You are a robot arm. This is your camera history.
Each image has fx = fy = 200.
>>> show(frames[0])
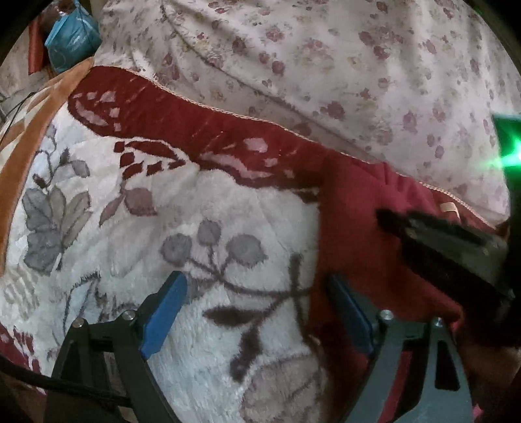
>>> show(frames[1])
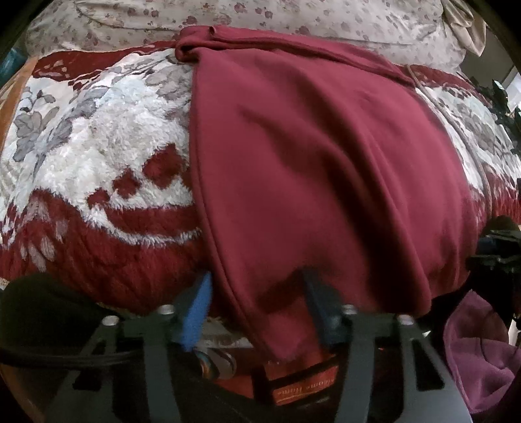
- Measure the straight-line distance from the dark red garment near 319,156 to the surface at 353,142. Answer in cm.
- That's roughly 3.1 centimeters.
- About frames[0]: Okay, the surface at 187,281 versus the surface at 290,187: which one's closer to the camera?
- The surface at 187,281 is in front.
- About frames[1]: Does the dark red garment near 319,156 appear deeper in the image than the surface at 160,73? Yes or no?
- no
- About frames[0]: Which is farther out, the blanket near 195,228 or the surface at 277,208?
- The farther one is the surface at 277,208.
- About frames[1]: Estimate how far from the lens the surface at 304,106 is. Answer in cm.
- The surface at 304,106 sits about 14.3 centimeters away.
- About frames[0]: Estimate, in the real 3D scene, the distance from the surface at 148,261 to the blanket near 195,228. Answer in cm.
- My estimate is 4.4 centimeters.
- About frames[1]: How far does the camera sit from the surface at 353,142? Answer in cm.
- Looks like 12.7 centimeters.
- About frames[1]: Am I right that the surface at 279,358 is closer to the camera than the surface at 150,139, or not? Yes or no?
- yes
